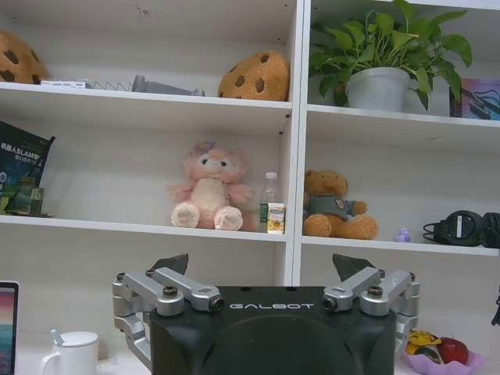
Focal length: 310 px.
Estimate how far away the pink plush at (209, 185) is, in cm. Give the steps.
Real size ≈ 19.7 cm
Opposite edges: (182, 183), (250, 188)
Size in pixels = √((250 − 182)² + (188 − 183)²) = 68 px
Depth = focal length × real size ÷ size in pixels = 310 × 19.7 ÷ 68 = 89.8 cm
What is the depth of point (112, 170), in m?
1.00
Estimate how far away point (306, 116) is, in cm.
83.9
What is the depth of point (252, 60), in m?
0.94
